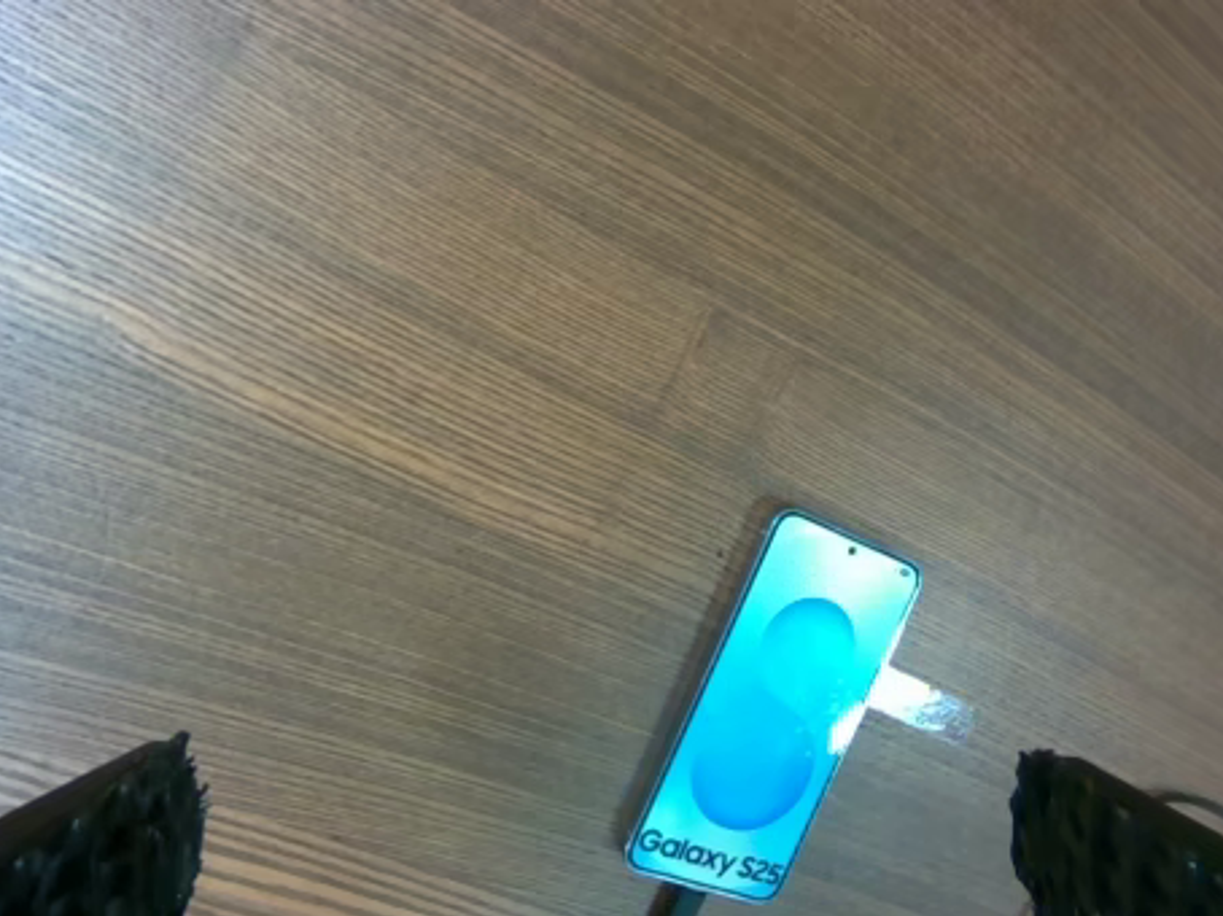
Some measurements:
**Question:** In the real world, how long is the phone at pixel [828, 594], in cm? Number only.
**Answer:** 14.5

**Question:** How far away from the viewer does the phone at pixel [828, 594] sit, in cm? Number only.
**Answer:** 32.9

